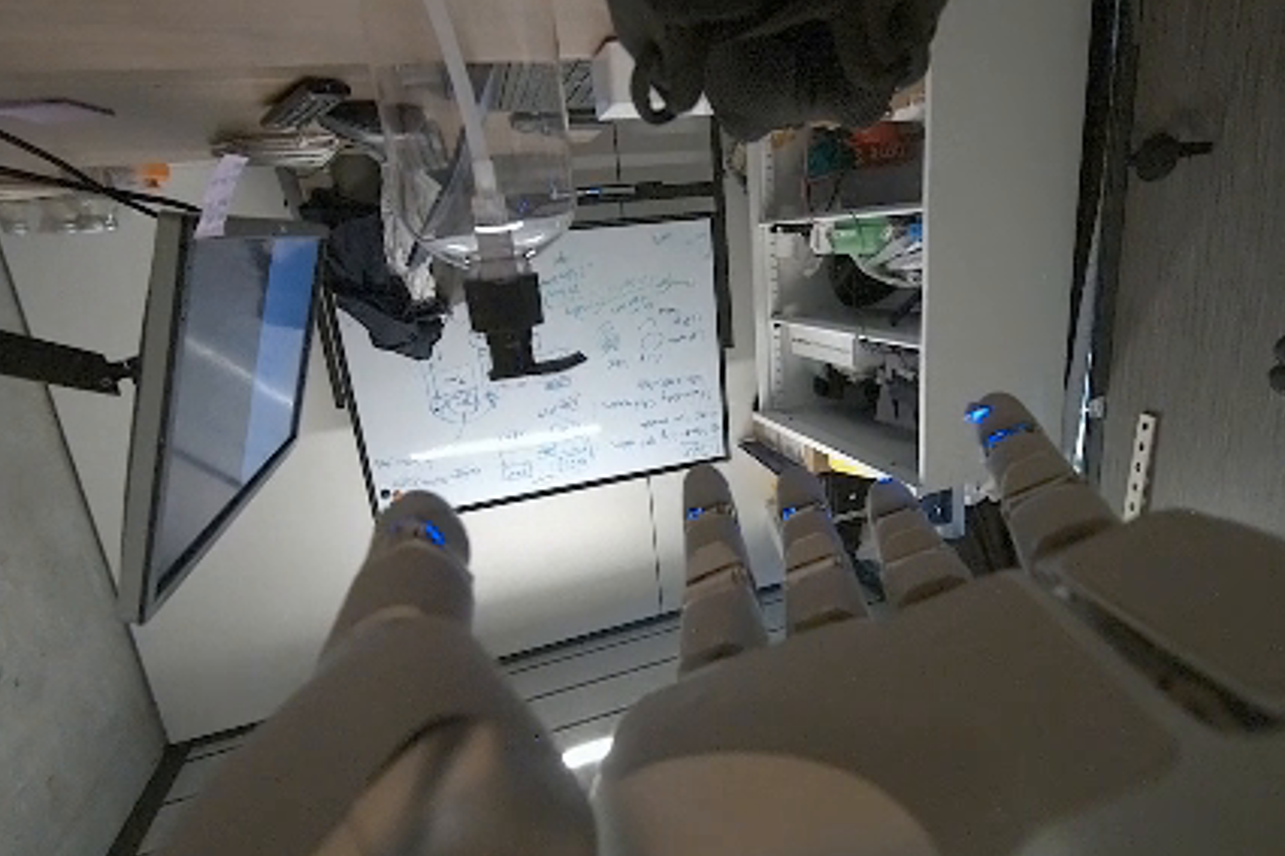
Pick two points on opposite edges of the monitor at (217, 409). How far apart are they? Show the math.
Actual span ~ 35.8 cm
Edges: (201, 553), (239, 223)
Span in pixels = sqrt((239 - 201)**2 + (553 - 223)**2) = 332 px
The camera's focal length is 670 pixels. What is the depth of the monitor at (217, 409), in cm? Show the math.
Distance from the camera = focal length * actual span / span in pixels = 670 * 35.8 / 332 = 72.2 cm
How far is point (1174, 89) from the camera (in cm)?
141.4
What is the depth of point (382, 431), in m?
2.03
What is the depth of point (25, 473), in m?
1.81
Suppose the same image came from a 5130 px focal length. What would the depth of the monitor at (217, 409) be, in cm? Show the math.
Distance from the camera = focal length * actual span / span in pixels = 5130 * 35.8 / 332 = 553.2 cm
